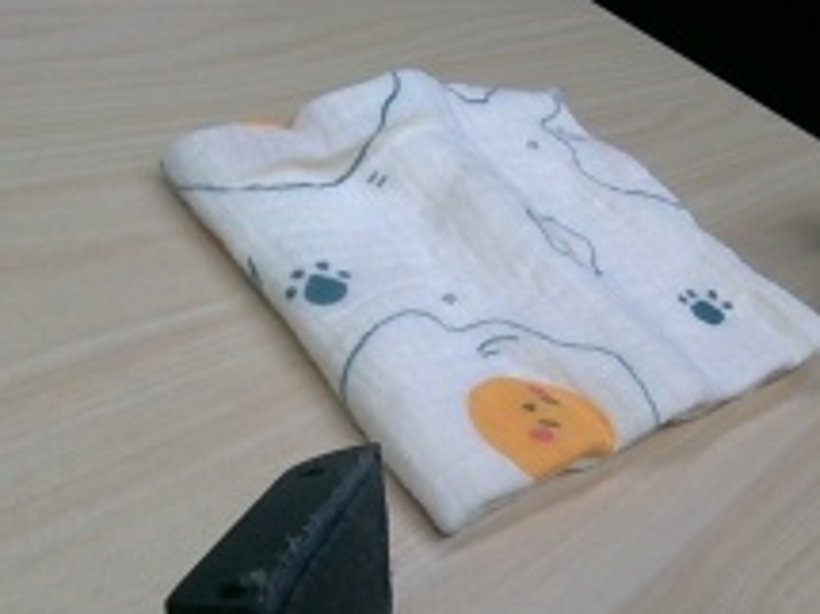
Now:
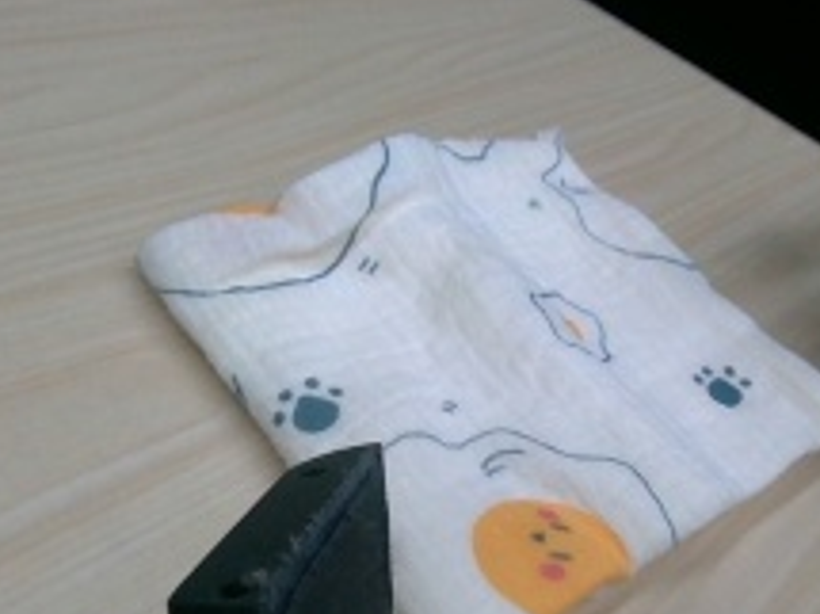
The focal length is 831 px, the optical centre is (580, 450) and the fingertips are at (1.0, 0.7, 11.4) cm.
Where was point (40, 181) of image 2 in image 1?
[72, 98]
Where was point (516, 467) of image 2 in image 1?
[511, 352]
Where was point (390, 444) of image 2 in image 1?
[395, 316]
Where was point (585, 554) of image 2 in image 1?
[572, 425]
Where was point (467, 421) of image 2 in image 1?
[465, 311]
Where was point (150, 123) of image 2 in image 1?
[175, 61]
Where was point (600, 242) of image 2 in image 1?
[594, 180]
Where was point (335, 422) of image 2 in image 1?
[343, 297]
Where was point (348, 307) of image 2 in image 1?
[358, 210]
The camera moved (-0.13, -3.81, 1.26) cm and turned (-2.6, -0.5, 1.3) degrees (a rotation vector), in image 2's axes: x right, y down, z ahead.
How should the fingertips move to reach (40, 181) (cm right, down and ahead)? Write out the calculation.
Match in image 1: (72, 98)
Lens distortion: small
With the camera's turn undone = (72, 98) rotated by (2.6, 0.5, -1.3) degrees = (63, 67)
Shift in y = 67 - 181 = -114 px
Pixels from centre = 67 - 450 = -383 px
Depth = (focal length * move down - pixels from centre * move ahead) / shift = (831 * (-3.81) - (-383) * 1.26) / (-114) = (-3166.11 - (-482.58)) / (-114) = -2683.53 / (-114) = 23.5 cm
Right of the camera: about -15.4 cm
Down from the camera: about -7.7 cm
From the fingertips = (right, down, depth) - fingertips = (-15.4, -7.7, 23.5) - (1.0, 0.7, 11.4) = (-16.4, -8.4, 12.1) cm
Would the fingertips close on that exact spot? no
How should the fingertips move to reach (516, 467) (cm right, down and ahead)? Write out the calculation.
Match in image 1: (511, 352)
Lens distortion: small
With the camera's turn undone = (511, 352) rotated by (2.6, 0.5, -1.3) degrees = (515, 315)
Shift in y = 315 - 467 = -152 px
Pixels from centre = 315 - 450 = -135 px
Depth = (focal length * move down - pixels from centre * move ahead) / shift = (831 * (-3.81) - (-135) * 1.26) / (-152) = (-3166.11 - (-170.1)) / (-152) = -2996.01 / (-152) = 19.7 cm
Right of the camera = (x - centre x) * depth / focal length = (516 - 580) * 19.7 / 831 = -1.5 cm
Down from the camera = (y - centre y) * depth / focal length = (467 - 450) * 19.7 / 831 = 0.4 cm
From the fingertips = (right, down, depth) - fingertips = (-1.5, 0.4, 19.7) - (1.0, 0.7, 11.4) = (-2.5, -0.3, 8.3) cm
Would the fingertips close on that exact spot? no
